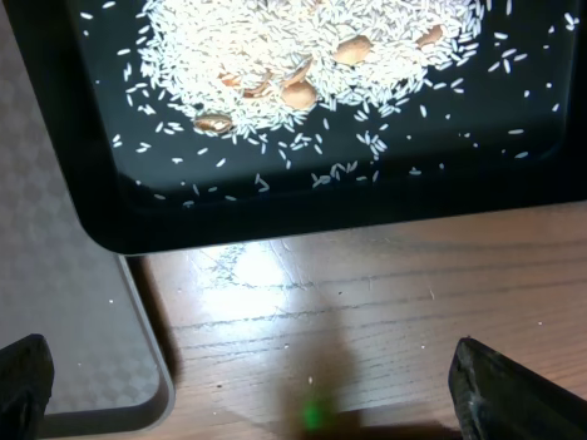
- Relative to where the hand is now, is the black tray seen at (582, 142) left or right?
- Right.
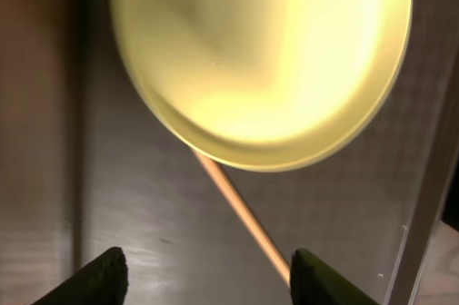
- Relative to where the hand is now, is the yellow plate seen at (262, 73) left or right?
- Right.
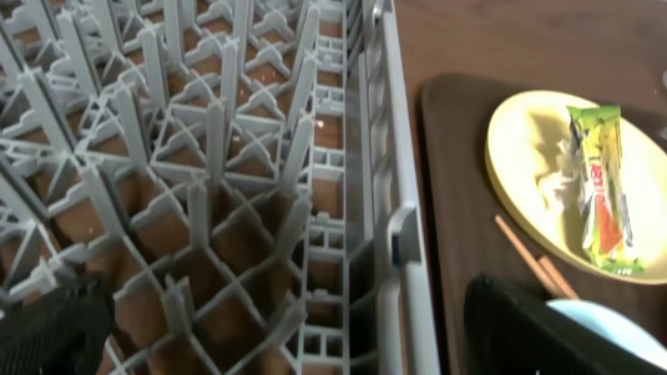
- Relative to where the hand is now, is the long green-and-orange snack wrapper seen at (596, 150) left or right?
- Right.
